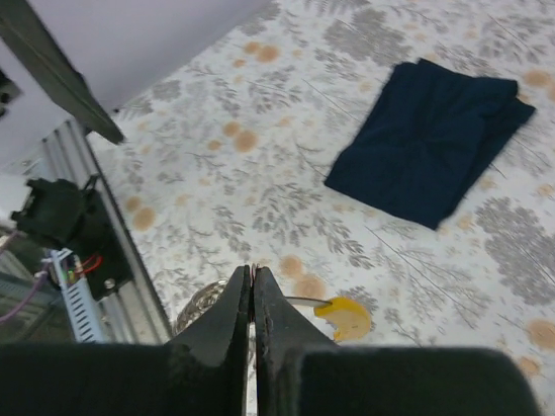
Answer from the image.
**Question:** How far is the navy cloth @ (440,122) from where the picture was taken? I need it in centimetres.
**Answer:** Its depth is about 48.7 centimetres.

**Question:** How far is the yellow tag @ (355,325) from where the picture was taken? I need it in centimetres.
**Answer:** Its depth is about 45.4 centimetres.

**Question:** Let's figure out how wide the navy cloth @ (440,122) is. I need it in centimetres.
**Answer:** Somewhere near 16.7 centimetres.

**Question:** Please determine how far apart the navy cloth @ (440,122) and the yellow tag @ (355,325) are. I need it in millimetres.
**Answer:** My estimate is 269 millimetres.

